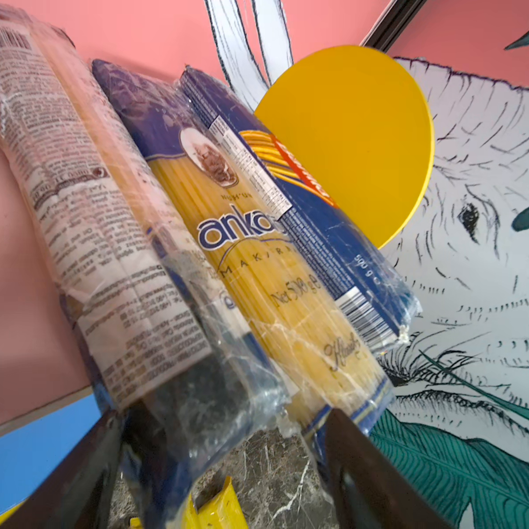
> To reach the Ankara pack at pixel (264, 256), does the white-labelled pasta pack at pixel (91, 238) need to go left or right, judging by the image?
right
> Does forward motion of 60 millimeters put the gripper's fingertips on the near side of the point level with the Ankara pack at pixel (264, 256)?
yes
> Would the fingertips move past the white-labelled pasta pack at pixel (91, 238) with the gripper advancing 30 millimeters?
no
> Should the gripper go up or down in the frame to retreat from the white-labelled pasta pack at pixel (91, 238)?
down
